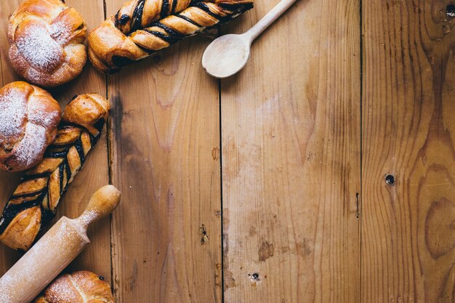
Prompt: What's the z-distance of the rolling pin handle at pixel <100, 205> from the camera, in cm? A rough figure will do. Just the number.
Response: 79

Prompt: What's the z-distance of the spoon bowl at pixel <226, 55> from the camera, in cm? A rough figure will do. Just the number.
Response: 82

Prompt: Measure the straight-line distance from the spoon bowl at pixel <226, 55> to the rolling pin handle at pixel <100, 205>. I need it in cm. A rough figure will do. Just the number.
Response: 27

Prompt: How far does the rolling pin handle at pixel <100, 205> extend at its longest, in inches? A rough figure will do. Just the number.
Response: 3

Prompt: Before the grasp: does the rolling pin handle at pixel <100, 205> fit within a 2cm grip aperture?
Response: no

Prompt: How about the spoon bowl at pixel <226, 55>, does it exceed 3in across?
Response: no

